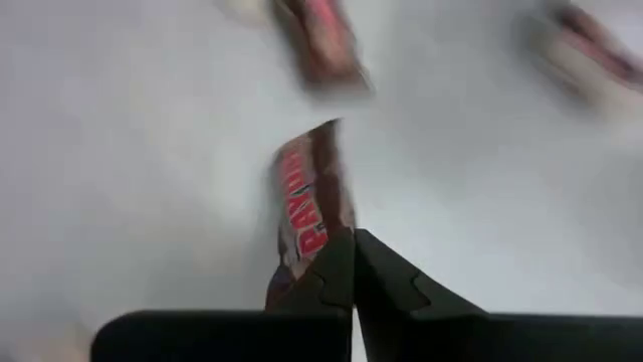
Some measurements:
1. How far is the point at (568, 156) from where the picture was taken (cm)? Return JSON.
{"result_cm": 22.5}
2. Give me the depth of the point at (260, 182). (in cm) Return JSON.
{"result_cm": 17.2}
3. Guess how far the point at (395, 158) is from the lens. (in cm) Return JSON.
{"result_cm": 19.3}
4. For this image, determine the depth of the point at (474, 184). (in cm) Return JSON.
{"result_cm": 20.3}
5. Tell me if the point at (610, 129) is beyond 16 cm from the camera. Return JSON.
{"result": true}
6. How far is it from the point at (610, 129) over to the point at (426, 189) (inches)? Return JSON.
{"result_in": 6.5}
